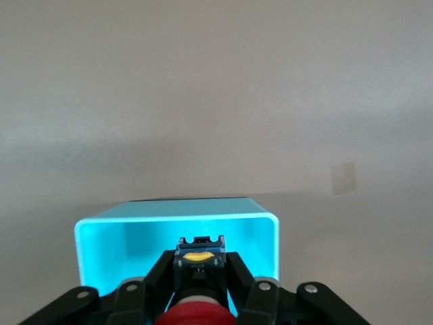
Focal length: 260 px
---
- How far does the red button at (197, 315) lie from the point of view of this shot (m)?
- 0.100 meters
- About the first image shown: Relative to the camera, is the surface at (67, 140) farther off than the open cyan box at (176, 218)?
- yep
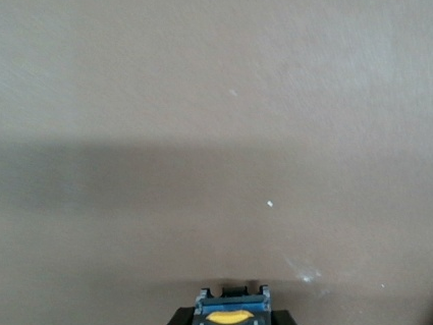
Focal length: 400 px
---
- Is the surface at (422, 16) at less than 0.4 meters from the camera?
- yep
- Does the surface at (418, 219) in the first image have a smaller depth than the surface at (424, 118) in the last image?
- nope
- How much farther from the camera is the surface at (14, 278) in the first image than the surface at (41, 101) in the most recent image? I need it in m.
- 0.086 meters
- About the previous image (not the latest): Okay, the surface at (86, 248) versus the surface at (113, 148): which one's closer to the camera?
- the surface at (86, 248)
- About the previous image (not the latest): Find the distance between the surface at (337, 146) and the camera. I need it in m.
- 0.250 meters
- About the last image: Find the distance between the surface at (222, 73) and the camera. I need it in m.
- 0.169 meters
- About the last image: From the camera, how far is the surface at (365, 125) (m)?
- 0.166 meters
